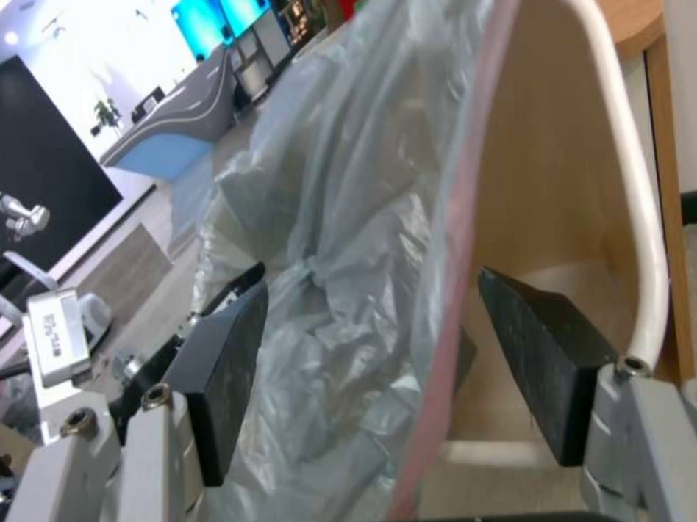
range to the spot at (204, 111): 520 cm
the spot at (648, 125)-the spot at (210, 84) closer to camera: the spot at (648, 125)
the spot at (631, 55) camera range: 28 cm
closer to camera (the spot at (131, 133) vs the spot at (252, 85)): the spot at (131, 133)
